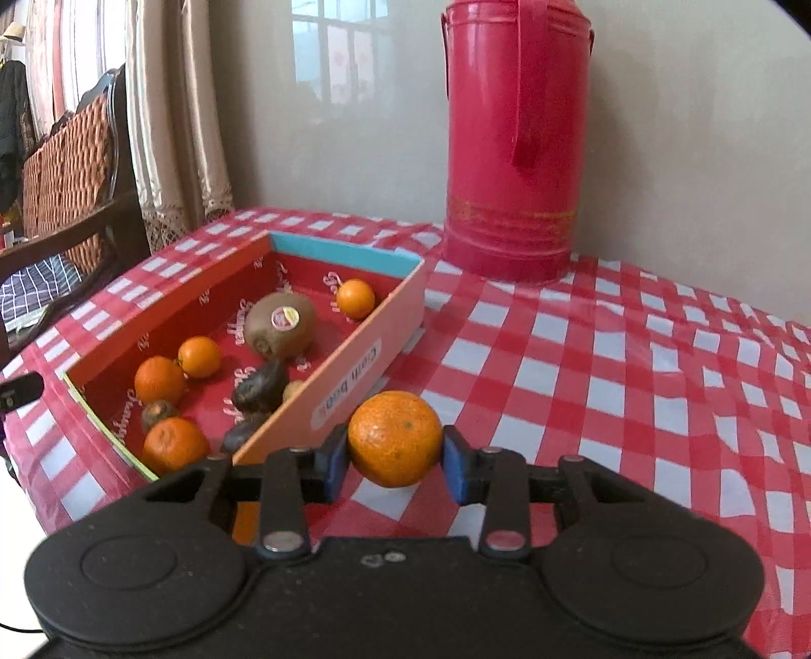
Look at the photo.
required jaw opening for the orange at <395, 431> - 3 cm
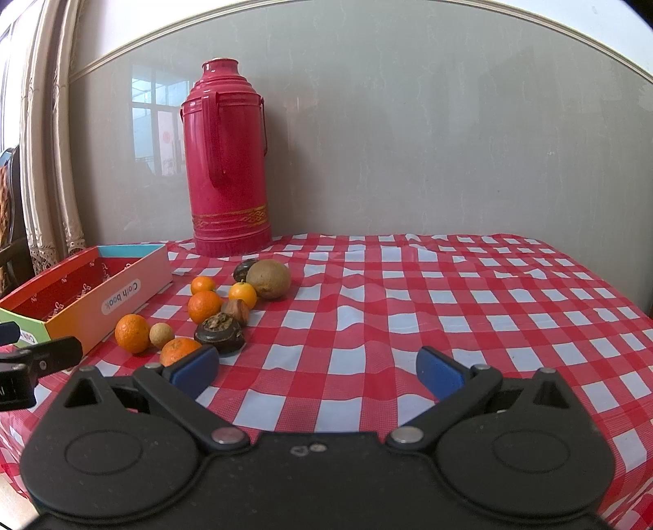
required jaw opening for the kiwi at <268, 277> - 5 cm
